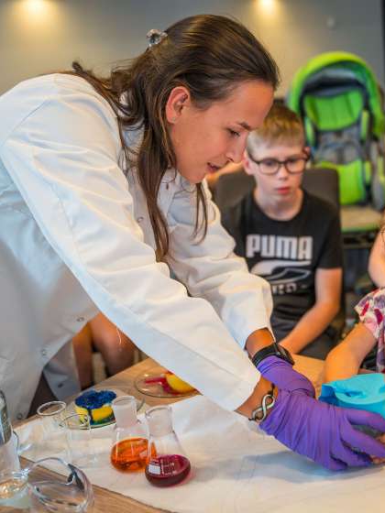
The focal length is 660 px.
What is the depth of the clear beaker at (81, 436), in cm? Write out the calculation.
Endpoints: (73, 413), (86, 467)
Real size ≈ 9.7 cm
Size in the image = sqrt((86 - 73)^2 + (467 - 413)^2) = 56 px
Depth = focal length * real size / size in the image = 660 * 9.7 / 56 = 114.3 cm
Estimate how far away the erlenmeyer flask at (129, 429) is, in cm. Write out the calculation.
Endpoints: (131, 396), (128, 472)
Real size ≈ 12.6 cm
Size in the image = sqrt((131 - 128)^2 + (472 - 396)^2) = 76 px
Depth = focal length * real size / size in the image = 660 * 12.6 / 76 = 109.4 cm
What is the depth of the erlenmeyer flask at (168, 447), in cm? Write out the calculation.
Endpoints: (166, 405), (166, 487)
Real size ≈ 12.8 cm
Size in the image = 487 - 405 = 82 px
Depth = focal length * real size / size in the image = 660 * 12.8 / 82 = 103.0 cm
